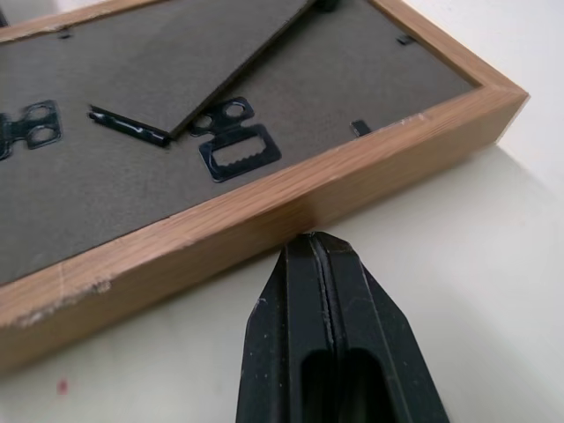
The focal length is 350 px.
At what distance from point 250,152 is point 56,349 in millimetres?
72

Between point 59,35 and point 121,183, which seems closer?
point 121,183

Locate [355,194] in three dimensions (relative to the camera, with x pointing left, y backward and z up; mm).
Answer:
(-22, -97, 5)

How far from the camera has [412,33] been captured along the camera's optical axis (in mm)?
124

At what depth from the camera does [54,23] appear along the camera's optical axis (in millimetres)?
138

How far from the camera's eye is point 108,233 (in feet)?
0.27

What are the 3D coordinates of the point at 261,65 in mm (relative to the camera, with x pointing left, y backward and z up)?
(5, -118, 50)

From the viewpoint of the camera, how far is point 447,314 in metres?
0.09

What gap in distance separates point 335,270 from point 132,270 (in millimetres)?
44

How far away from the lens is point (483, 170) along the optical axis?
0.384 feet

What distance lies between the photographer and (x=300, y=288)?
69 mm

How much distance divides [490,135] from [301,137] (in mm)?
61

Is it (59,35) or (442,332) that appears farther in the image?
(59,35)

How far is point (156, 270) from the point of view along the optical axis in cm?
8.0

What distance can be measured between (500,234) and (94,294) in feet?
0.37

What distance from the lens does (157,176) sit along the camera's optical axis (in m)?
0.09

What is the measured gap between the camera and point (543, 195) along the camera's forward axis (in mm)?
111

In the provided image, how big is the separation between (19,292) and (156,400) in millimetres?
40

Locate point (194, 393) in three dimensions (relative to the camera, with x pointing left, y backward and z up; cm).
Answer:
(2.0, -8.4, -4.4)

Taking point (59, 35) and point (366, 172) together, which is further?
point (59, 35)

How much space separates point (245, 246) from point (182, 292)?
0.077ft
